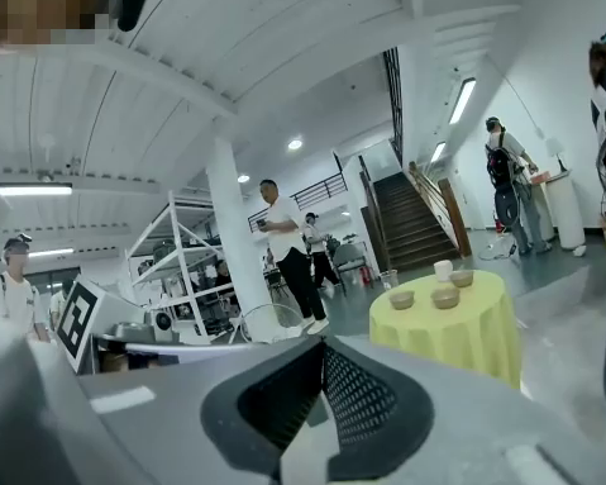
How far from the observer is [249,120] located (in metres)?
1.807

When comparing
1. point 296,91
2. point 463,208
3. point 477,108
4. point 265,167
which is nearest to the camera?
point 296,91

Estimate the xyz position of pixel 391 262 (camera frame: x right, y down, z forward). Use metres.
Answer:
(1.583, 0.368, 3.183)

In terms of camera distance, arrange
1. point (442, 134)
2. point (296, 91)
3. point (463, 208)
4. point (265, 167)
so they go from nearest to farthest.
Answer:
point (296, 91)
point (442, 134)
point (463, 208)
point (265, 167)

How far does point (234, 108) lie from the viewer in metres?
1.723

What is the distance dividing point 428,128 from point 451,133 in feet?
3.277

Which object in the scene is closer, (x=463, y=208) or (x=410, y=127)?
(x=410, y=127)

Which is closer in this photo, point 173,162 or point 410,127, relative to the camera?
point 173,162

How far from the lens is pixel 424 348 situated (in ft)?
1.583

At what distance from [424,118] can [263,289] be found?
364.4cm

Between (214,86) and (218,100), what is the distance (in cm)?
15.0

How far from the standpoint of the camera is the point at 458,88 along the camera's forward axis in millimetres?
1861

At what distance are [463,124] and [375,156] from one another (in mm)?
4939

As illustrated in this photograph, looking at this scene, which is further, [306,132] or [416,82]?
[306,132]

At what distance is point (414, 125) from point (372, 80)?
3.295m

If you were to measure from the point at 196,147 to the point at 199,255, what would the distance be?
130.2cm

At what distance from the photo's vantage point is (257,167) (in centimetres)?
785.1

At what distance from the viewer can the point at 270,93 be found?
158.3cm

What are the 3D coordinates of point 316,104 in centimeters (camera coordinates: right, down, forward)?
(35.3, -439.4, 529.3)

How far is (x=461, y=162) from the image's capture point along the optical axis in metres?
3.530

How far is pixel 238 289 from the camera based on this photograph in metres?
1.809

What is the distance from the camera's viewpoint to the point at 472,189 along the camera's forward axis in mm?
3460

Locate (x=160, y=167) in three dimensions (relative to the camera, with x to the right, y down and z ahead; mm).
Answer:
(-2031, -1032, 2302)
